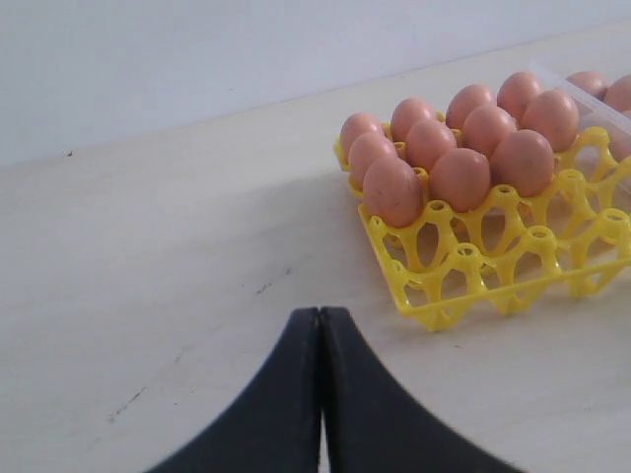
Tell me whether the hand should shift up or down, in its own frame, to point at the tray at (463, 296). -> down
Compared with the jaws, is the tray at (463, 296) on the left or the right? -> right
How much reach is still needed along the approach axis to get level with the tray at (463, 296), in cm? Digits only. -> 15.8
